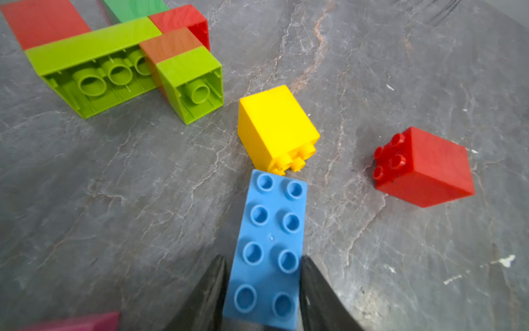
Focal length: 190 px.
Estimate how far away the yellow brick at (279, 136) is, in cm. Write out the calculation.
Real size ≈ 4.9 cm
Edge pixels: (256, 93), (298, 170)
Apparent size = √((298 − 256)² + (170 − 93)²) = 88 px
Depth = focal length × real size / apparent size = 190 × 4.9 / 88 = 10.6 cm
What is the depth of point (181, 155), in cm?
11.9
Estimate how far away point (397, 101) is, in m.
0.175
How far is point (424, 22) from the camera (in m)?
0.251
